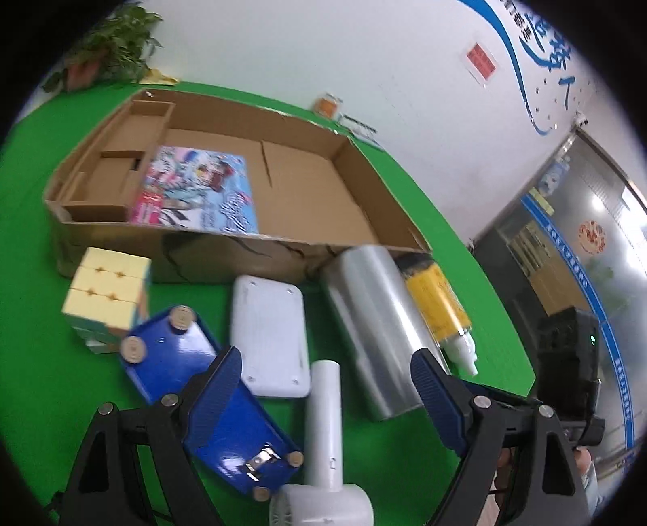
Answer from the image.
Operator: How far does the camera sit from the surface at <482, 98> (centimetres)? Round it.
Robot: roughly 91 cm
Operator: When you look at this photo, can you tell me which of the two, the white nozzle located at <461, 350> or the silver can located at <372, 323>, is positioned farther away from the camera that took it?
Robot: the white nozzle
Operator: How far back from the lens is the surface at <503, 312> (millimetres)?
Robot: roughly 566 mm
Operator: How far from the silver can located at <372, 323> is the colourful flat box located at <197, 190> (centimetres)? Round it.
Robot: roughly 23 cm
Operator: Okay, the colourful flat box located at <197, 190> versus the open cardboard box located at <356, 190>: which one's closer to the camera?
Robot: the colourful flat box
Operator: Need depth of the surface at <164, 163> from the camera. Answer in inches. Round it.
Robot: roughly 9 in
